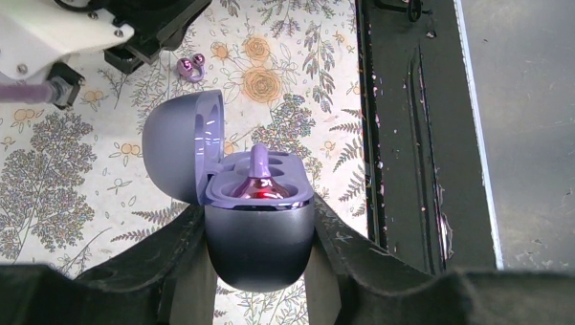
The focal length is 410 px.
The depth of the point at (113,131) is 37 cm.
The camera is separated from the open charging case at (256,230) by 9 cm.
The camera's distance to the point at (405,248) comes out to 41 cm.
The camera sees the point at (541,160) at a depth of 48 cm.
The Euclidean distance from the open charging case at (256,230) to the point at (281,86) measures 34 cm.
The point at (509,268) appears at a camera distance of 43 cm.
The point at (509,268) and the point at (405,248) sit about 12 cm from each other.
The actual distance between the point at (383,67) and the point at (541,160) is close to 21 cm.
